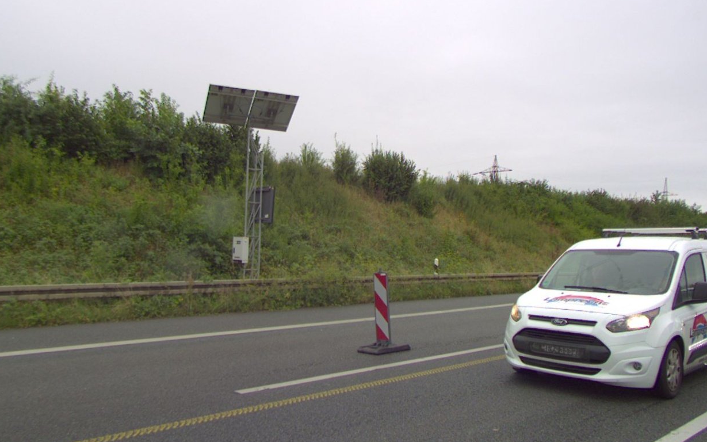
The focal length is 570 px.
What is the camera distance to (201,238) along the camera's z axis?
18631 mm

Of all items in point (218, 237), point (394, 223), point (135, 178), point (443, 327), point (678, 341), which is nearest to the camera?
point (678, 341)

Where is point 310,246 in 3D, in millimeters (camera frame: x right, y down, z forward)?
(-1677, 948, 21783)

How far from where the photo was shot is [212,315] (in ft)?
41.5

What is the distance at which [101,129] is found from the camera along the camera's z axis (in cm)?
2143

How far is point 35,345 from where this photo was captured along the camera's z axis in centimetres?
829

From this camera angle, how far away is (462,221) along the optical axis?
117ft

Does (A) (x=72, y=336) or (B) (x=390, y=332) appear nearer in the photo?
(A) (x=72, y=336)

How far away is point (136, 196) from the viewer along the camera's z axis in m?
18.3

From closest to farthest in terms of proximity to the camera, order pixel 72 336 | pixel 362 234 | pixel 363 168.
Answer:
pixel 72 336
pixel 362 234
pixel 363 168

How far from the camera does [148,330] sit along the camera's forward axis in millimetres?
10090

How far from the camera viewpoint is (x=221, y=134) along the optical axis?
25267 millimetres

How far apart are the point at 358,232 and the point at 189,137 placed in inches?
343

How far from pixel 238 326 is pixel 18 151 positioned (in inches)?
452

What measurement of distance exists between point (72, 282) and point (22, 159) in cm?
753

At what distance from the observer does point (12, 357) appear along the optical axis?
735cm

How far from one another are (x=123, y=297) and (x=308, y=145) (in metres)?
20.6

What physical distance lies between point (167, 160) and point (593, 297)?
787 inches

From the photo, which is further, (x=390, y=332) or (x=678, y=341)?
(x=390, y=332)

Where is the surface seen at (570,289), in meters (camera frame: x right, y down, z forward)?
(2.61, 0.81, 7.18)

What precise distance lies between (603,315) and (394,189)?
28036 mm

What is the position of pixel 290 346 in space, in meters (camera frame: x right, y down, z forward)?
(-0.98, 1.90, 8.83)
